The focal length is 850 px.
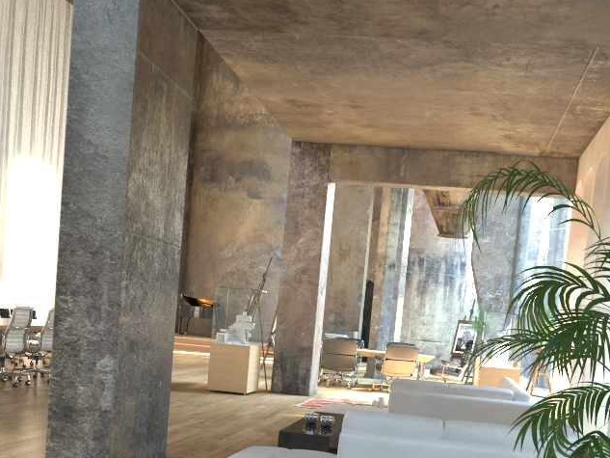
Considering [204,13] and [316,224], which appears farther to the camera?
[316,224]

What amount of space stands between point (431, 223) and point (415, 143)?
1382 centimetres

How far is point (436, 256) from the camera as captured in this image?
85.7ft

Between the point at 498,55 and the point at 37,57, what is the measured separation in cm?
1572

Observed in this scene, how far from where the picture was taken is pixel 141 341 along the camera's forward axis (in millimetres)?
5868

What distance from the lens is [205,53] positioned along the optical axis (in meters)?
29.3

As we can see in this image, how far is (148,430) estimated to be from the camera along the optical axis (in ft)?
19.9

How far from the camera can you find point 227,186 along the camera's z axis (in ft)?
90.7

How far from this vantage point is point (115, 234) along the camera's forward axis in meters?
5.54

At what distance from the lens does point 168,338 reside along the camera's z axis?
6.41 metres

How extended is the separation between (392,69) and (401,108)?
1.54 m

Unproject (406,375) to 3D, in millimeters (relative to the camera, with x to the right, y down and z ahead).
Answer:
(1820, 2605, 15020)

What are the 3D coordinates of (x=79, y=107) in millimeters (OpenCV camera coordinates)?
(-1427, -746, 5678)

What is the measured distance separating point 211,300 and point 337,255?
27.5 feet

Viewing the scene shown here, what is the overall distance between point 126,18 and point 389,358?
1010cm

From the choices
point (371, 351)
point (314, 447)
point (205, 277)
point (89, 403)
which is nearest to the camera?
point (89, 403)

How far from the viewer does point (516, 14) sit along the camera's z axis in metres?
5.83

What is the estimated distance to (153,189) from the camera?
6.01m

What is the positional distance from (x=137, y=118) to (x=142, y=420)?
2054 millimetres

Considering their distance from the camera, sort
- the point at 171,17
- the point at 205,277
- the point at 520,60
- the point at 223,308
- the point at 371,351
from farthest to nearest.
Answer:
the point at 223,308, the point at 205,277, the point at 371,351, the point at 520,60, the point at 171,17

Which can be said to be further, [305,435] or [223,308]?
[223,308]

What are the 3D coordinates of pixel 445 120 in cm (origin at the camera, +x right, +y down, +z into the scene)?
(179, -135, 1117)

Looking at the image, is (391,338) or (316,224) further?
(391,338)
